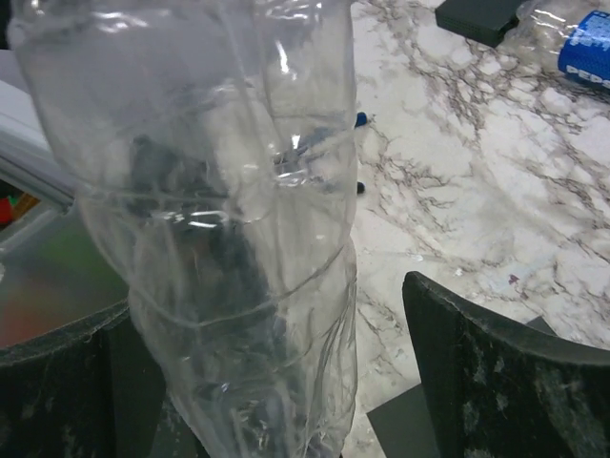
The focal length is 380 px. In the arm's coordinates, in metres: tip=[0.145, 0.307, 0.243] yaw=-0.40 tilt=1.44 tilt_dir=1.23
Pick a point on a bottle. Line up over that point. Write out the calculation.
Bottle: pixel (562, 35)
Where the gripper would land: (406, 379)
Gap right in the picture ≈ 0.214 m
Gap up in the picture ≈ 0.306 m
Picture right, in the arm's axes = (cos(yaw), sin(yaw)) = (cos(-0.40), sin(-0.40)) = (0.921, -0.389)
Picture up, in the arm's axes = (-sin(yaw), cos(yaw)) = (0.389, 0.921)
Move = gap right × picture right + gap up × picture up = 0.214 × (0.921, -0.389) + 0.306 × (0.389, 0.921) = (0.316, 0.199) m
New position = tip + move = (0.145, 0.307) + (0.316, 0.199) = (0.461, 0.506) m
Length of the move = √(0.316² + 0.199²) = 0.373 m
Lined up to begin with (within 0.02 m)? 0.373 ≥ 0.02, so no
